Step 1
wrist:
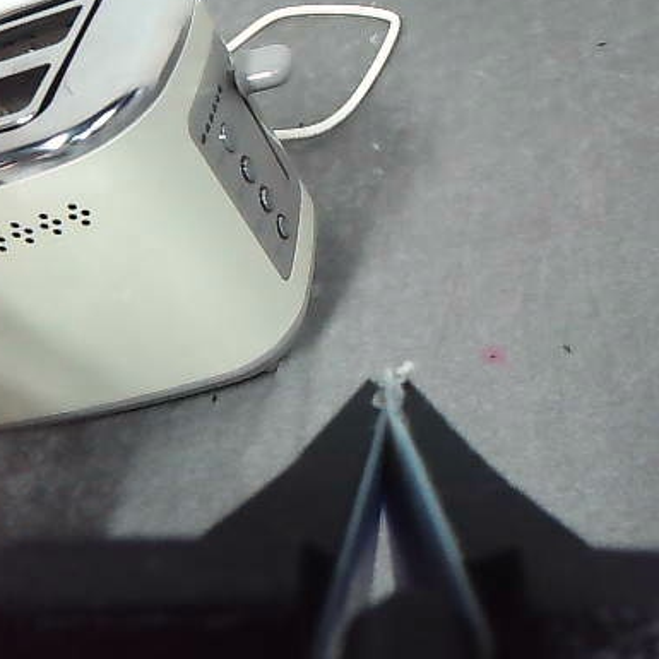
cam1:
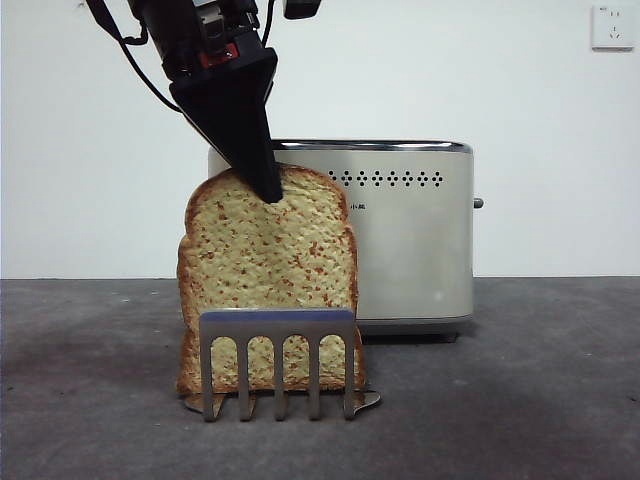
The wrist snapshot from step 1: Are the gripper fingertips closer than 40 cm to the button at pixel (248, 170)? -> Yes
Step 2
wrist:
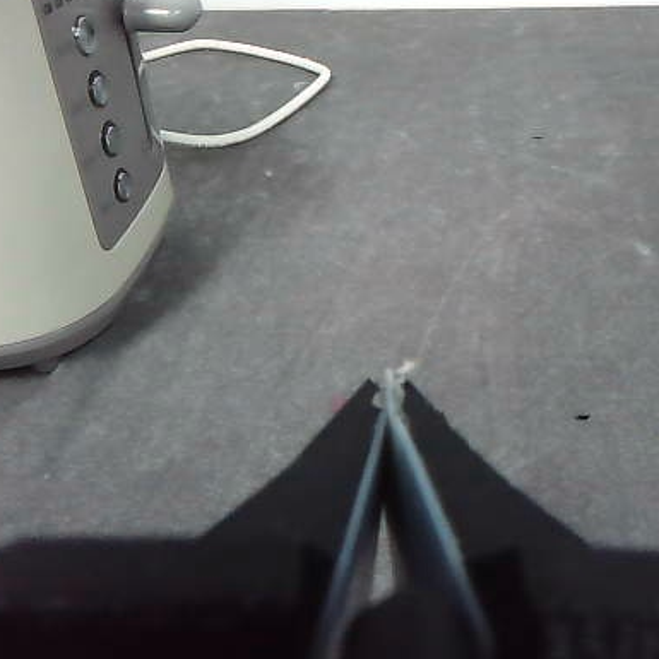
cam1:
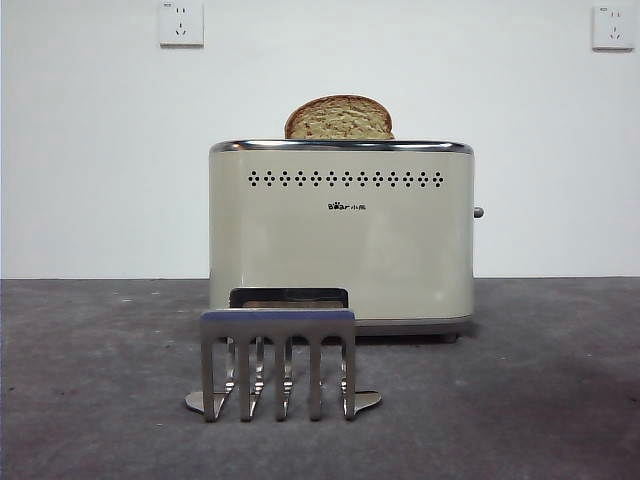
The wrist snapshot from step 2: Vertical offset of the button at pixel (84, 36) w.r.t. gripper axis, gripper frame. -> Up: 4.1 cm
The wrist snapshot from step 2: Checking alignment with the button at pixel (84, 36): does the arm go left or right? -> Left
